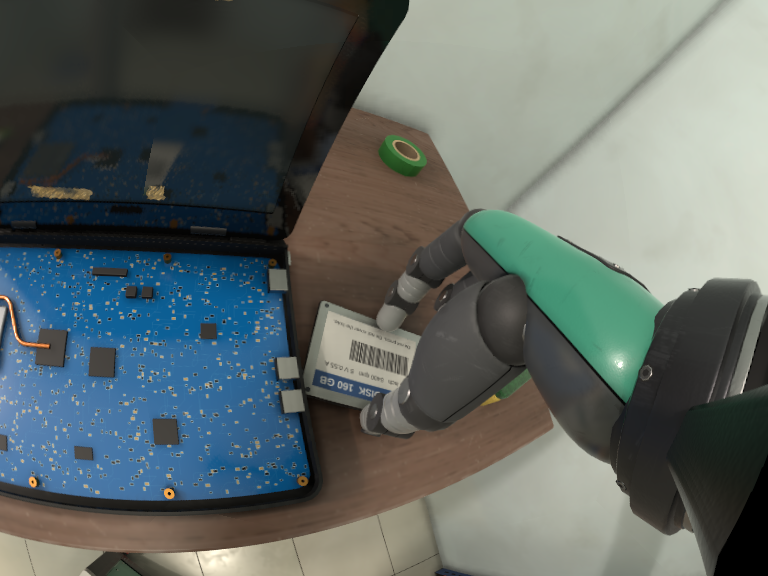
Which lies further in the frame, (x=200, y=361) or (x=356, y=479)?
(x=356, y=479)

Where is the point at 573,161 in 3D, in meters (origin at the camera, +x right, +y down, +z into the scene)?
(0.432, -0.288, 0.587)

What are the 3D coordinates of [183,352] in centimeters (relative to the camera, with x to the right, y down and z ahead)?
(-11.4, 3.7, 15.1)

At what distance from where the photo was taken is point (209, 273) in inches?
7.16

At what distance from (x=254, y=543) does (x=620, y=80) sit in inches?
32.87

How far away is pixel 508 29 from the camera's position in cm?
32.6

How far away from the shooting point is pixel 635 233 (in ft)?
1.559

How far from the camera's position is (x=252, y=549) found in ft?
2.077

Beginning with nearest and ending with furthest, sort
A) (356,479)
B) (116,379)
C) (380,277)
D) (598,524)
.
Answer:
1. (116,379)
2. (356,479)
3. (380,277)
4. (598,524)

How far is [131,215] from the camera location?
0.473ft

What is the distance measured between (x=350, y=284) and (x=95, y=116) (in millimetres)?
210

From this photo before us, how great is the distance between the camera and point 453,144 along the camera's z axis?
20.88 inches

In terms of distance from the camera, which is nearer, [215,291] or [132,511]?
[132,511]

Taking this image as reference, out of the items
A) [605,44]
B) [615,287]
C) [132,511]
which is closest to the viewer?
[615,287]

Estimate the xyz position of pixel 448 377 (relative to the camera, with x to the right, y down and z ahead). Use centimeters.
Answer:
(2.2, 3.1, 10.4)

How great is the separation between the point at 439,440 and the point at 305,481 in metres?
0.112

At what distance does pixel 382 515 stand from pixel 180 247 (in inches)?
41.98

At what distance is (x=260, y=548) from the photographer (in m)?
0.646

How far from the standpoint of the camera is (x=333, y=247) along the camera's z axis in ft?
0.855

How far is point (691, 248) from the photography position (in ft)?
1.225

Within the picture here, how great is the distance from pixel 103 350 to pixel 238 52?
165 millimetres

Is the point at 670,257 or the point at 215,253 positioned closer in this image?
the point at 215,253

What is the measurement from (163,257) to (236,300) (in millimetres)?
58
